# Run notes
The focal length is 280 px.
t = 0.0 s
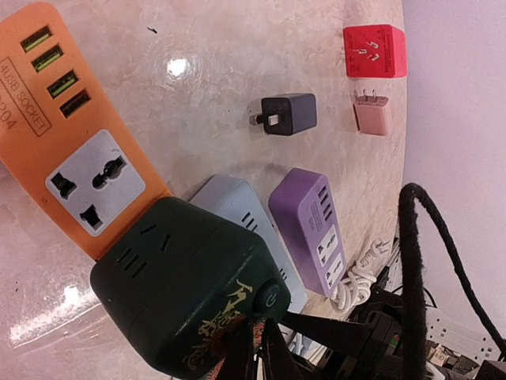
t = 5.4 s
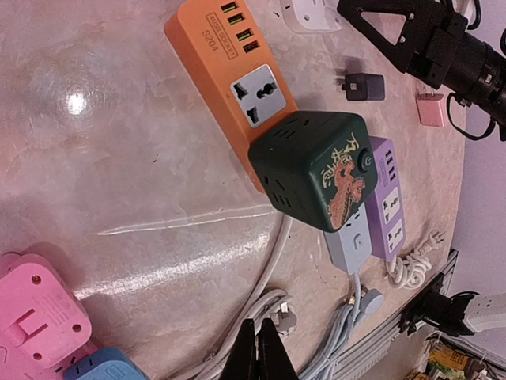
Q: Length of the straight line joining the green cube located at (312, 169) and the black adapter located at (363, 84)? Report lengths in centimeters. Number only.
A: 16.0
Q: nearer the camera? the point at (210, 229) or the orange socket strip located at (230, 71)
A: orange socket strip located at (230, 71)
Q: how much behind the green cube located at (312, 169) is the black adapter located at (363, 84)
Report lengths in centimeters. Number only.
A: 10.5
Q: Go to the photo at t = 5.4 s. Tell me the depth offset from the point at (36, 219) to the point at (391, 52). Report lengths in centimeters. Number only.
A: 4.1
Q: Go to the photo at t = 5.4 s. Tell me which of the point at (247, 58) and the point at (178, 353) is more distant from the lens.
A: point at (178, 353)
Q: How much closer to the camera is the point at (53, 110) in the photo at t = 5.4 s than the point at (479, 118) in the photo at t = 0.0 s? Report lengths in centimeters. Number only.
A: 31.4
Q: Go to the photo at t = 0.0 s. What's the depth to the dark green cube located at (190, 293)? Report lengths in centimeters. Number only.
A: 8.1
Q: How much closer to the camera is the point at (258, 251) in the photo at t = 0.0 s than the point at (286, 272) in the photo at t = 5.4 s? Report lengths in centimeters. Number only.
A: 18.3
